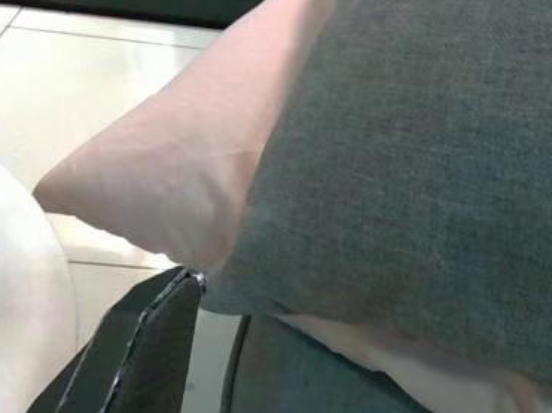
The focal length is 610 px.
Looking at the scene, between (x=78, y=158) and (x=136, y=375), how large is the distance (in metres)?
0.314

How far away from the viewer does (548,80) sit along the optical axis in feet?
0.582

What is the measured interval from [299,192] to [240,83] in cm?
13.1

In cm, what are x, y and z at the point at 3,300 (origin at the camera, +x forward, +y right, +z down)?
(30.4, -12.8, 4.5)

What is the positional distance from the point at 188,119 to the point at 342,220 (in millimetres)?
155

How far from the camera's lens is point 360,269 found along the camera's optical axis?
0.228 meters

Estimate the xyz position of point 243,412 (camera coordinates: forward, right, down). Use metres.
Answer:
(0.346, -0.018, 0.117)

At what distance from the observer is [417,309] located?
8.87 inches

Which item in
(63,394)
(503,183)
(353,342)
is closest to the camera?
(63,394)

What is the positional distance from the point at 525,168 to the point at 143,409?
0.438 ft

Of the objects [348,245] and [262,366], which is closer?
[348,245]

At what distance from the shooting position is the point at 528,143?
0.569 ft

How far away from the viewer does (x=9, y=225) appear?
334 mm

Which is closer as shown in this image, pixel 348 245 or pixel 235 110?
pixel 348 245

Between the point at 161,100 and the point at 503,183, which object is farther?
the point at 161,100

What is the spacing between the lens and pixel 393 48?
0.221 m

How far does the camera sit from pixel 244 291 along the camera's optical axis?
307 mm

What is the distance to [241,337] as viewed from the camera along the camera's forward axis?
40.8 centimetres

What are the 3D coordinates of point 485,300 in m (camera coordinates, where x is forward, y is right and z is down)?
(0.198, 0.070, 0.032)

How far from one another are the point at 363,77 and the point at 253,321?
0.220 meters

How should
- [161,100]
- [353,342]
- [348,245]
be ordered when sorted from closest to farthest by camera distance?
[348,245] < [353,342] < [161,100]

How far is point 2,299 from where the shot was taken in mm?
305

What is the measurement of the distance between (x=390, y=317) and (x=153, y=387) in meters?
0.172
